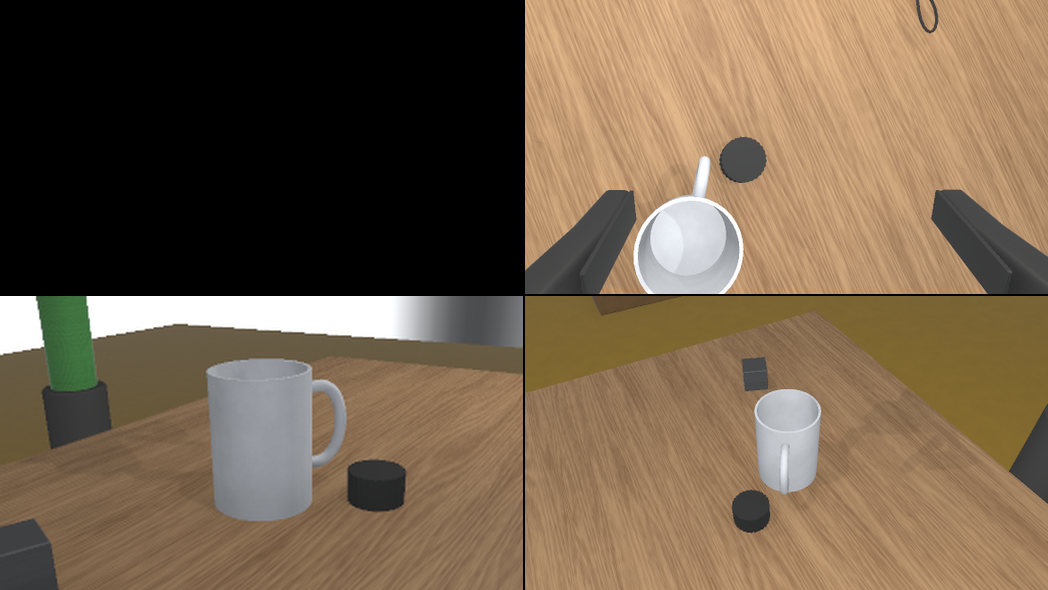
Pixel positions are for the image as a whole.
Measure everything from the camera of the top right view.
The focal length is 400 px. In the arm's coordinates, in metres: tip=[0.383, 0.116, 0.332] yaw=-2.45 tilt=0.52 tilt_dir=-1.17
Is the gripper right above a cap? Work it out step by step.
Cap: pixel (742, 159)
Going straight down, the gripper lands at: (716, 194)
Gap right in the image: about 0.024 m
Gap up in the image: about 0.035 m
Image right, in the arm's axes = (cos(yaw), sin(yaw)) = (cos(-2.45), sin(-2.45)) = (-0.770, -0.638)
Image up, in the arm's axes = (-sin(yaw), cos(yaw)) = (0.638, -0.770)
Move = gap right * image right + gap up * image up = 0.024 * (-0.770, -0.638) + 0.035 * (0.638, -0.770) = (0.004, -0.042) m
Target = tip + move = (0.383, 0.116) + (0.004, -0.042) = (0.387, 0.074) m
Distance to move = sqrt(0.004^2 + (-0.042)^2) = 0.042 m
Lined up (within 0.02 m)? 0.042 >= 0.02, so no
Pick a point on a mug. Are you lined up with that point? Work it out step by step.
Mug: pixel (689, 249)
Going straight down, the gripper lands at: (716, 194)
Gap right in the image: about -0.027 m
Gap up in the image: about -0.055 m
Image right, in the arm's axes = (cos(yaw), sin(yaw)) = (cos(-2.45), sin(-2.45)) = (-0.770, -0.638)
Image up, in the arm's axes = (-sin(yaw), cos(yaw)) = (0.638, -0.770)
Move = gap right * image right + gap up * image up = -0.027 * (-0.770, -0.638) + (-0.055) * (0.638, -0.770) = (-0.014, 0.060) m
Target = tip + move = (0.383, 0.116) + (-0.014, 0.060) = (0.369, 0.176) m
Distance to move = sqrt((-0.014)^2 + 0.060^2) = 0.062 m
Lined up (within 0.02 m)? 0.062 >= 0.02, so no
